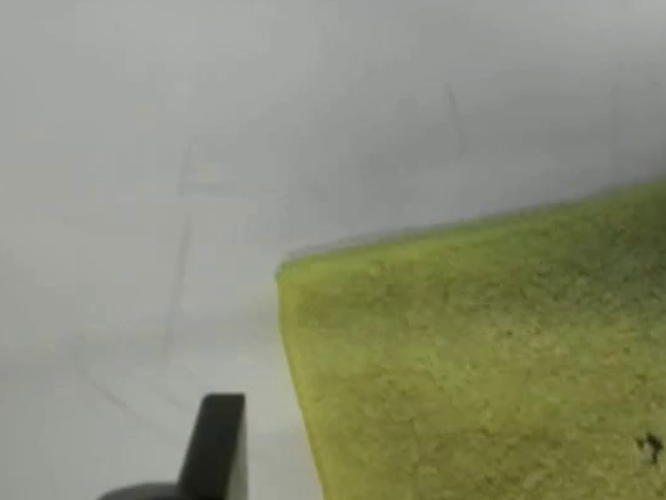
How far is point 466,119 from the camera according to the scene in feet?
0.695

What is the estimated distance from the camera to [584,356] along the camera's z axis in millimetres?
209

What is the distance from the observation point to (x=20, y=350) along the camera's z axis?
0.240 meters

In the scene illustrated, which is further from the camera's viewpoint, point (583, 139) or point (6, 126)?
point (6, 126)

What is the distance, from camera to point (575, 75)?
0.207 m

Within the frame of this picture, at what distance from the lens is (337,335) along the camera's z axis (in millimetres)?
221

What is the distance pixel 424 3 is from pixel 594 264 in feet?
0.230

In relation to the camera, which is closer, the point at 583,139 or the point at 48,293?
the point at 583,139

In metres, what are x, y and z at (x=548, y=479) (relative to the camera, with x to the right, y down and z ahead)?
(0.050, 0.053, 0.213)

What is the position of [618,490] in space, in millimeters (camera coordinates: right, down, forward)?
(65, 55, 210)

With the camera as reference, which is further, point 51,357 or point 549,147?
point 51,357

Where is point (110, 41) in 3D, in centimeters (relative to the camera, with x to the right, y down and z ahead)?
(-5.4, -5.1, 22.7)

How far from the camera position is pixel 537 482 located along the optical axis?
0.701 ft

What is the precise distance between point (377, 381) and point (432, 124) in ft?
0.202

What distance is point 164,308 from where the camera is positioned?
23.0 cm

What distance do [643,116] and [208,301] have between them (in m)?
0.109

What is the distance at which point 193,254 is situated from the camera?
22.8cm

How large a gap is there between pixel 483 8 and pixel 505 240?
0.170 feet

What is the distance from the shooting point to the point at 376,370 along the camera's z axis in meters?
0.220

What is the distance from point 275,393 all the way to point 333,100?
0.072 m

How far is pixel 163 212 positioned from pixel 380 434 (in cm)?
7.6
